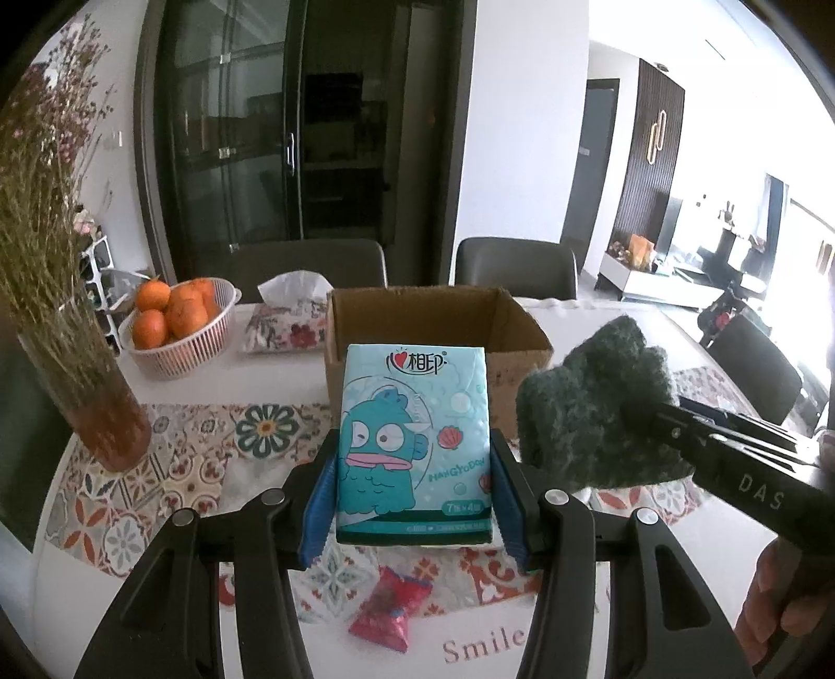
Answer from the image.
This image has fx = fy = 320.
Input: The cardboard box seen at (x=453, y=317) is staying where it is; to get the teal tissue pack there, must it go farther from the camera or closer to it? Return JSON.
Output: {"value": "farther"}
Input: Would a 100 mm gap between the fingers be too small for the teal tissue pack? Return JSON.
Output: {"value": false}
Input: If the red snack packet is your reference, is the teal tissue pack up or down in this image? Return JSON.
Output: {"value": "up"}
